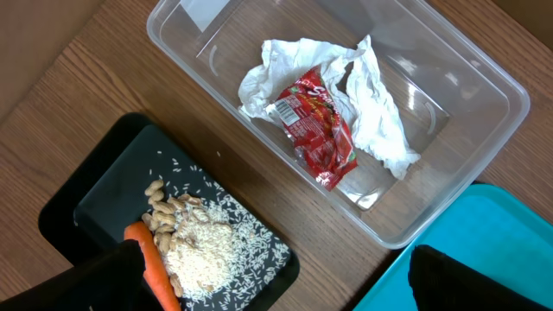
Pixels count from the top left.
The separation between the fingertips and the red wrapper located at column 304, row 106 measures 22 centimeters.
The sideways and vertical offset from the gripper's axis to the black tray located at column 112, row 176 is 21 centimeters left and 11 centimeters down.
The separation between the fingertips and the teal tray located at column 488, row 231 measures 35 centimeters.
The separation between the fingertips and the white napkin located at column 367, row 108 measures 26 centimeters.
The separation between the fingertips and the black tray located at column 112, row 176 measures 34 centimeters.
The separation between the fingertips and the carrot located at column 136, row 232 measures 29 centimeters.
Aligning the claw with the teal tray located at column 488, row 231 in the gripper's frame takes 25 centimeters right and 16 centimeters down.
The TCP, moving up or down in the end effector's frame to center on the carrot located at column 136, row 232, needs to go 16 centimeters down.
